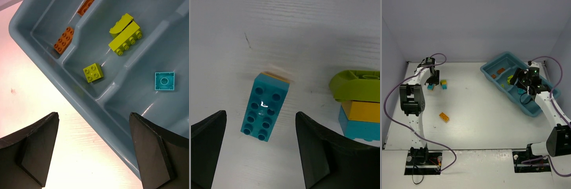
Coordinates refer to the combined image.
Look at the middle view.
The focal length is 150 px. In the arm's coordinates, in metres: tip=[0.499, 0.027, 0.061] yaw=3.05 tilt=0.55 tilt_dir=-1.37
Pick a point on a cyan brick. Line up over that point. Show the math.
Cyan brick: at (265, 107)
Where the gripper would land: (259, 114)
Error right in the picture ≈ 0.006 m
Error up in the picture ≈ 0.010 m
Picture right, in the arm's axes = (cos(yaw), sin(yaw)) = (cos(3.05), sin(3.05)) = (-0.996, 0.091)
Picture up, in the arm's axes = (-sin(yaw), cos(yaw)) = (-0.091, -0.996)
Move = error right · picture right + error up · picture up = 0.006 · (-0.996, 0.091) + 0.010 · (-0.091, -0.996) = (-0.007, -0.009) m
New position = tip + move = (0.499, 0.027) + (-0.007, -0.009) = (0.492, 0.018) m
Length of the move = √((-0.007)² + (-0.009)²) = 0.011 m
Already lined up (within 0.02 m)? 0.011 < 0.02, so yes
